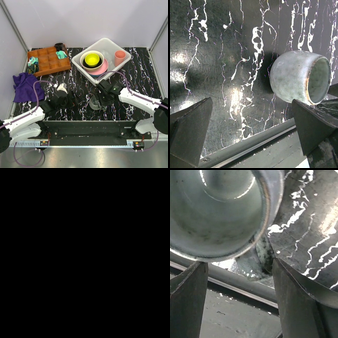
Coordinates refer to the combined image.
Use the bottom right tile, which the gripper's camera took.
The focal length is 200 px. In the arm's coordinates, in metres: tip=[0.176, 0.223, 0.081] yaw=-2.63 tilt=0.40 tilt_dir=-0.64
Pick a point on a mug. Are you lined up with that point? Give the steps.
Mug: at (204, 186)
Going straight down, the gripper lands at: (238, 261)
Gap right in the image: about -0.045 m
Gap up in the image: about 0.036 m
Image right, in the arm's axes = (cos(yaw), sin(yaw)) = (cos(-2.63), sin(-2.63)) = (-0.872, -0.490)
Image up, in the arm's axes = (-sin(yaw), cos(yaw)) = (0.490, -0.872)
Move = gap right * image right + gap up * image up = -0.045 * (-0.872, -0.490) + 0.036 * (0.490, -0.872) = (0.057, -0.009) m
New position = tip + move = (0.176, 0.223) + (0.057, -0.009) = (0.233, 0.214) m
Distance to move = sqrt(0.057^2 + (-0.009)^2) = 0.058 m
Lined up (within 0.02 m)? 0.058 >= 0.02, so no
